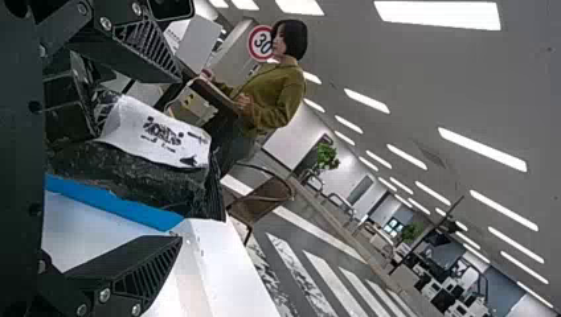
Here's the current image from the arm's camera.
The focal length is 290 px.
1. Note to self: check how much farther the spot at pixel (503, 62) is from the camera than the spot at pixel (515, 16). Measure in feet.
1.4
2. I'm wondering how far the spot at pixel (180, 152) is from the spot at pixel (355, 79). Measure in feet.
17.3
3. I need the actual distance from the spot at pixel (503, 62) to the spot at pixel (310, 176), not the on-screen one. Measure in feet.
16.4
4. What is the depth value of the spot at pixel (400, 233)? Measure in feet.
23.1
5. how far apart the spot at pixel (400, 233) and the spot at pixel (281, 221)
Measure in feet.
13.3
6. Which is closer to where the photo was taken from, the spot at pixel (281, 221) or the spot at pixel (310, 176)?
spot at pixel (281, 221)
